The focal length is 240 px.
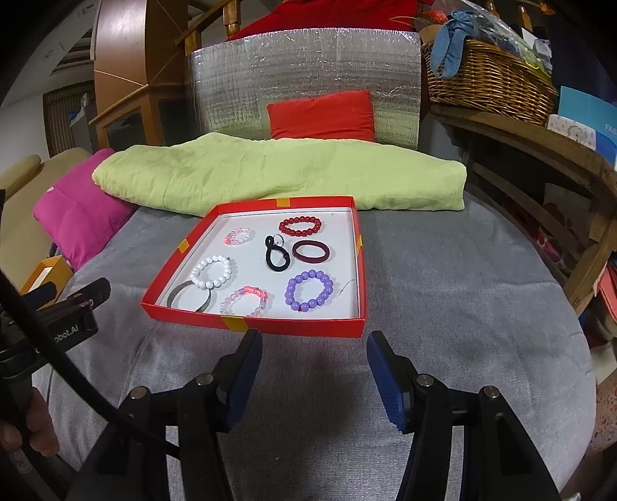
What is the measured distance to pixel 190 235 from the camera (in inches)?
13.78

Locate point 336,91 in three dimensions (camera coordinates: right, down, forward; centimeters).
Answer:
(9.3, -71.6, 74.2)

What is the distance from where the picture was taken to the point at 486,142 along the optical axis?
69.4 centimetres

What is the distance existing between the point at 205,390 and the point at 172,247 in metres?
0.390

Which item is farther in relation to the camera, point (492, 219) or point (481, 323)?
point (492, 219)

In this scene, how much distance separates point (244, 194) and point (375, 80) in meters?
0.752

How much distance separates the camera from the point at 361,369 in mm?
198

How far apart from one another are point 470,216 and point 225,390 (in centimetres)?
53.1

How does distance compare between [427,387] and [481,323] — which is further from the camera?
[481,323]

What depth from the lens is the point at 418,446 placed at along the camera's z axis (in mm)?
47

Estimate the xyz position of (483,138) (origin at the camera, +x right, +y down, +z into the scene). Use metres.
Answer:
(0.727, -0.568, 0.693)

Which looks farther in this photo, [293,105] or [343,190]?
[293,105]

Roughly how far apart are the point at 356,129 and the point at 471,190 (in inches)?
23.44

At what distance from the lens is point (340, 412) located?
0.556 feet

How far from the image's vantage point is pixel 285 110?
2.533 feet

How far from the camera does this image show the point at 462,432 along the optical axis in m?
0.136

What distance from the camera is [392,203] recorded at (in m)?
0.414
